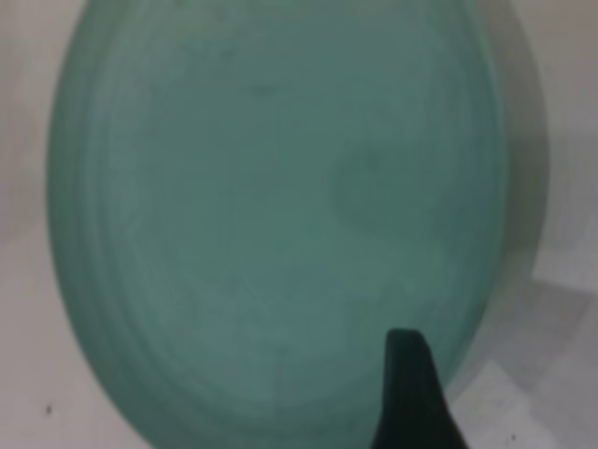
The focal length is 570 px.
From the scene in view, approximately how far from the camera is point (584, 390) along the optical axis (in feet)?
0.478

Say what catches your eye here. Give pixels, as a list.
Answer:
- green plate (271, 215)

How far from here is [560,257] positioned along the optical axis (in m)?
0.149

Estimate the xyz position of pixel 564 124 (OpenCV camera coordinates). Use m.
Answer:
(0.070, -0.027, 0.148)

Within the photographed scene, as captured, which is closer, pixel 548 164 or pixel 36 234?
pixel 548 164

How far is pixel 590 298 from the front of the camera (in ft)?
0.475

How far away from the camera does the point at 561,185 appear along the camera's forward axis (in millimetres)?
149

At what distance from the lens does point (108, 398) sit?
0.869 ft

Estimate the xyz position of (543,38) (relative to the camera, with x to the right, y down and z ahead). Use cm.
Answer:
(6.5, -5.0, 15.1)

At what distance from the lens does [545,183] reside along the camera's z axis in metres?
0.152

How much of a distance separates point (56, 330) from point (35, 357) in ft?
0.092

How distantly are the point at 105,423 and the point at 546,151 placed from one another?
0.224 metres

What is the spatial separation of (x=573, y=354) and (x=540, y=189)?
0.043 meters

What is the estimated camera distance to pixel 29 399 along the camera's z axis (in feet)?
1.013

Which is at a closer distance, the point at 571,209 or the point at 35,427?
the point at 571,209

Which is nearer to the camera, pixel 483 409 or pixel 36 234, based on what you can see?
pixel 483 409

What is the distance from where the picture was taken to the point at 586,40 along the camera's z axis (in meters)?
0.145
